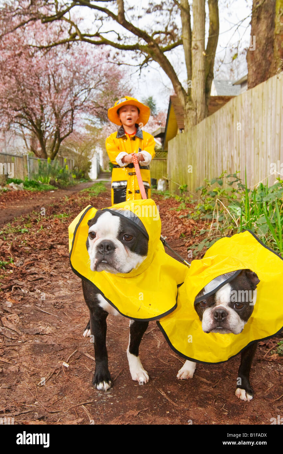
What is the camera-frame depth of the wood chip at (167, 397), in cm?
213.7
